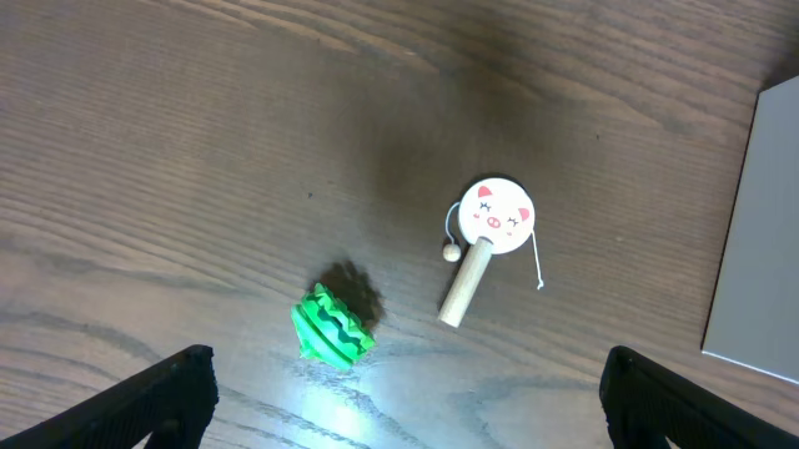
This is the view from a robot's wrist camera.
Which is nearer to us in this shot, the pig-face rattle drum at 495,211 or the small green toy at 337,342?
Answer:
small green toy
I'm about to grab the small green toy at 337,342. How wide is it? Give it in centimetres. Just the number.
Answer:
4.6
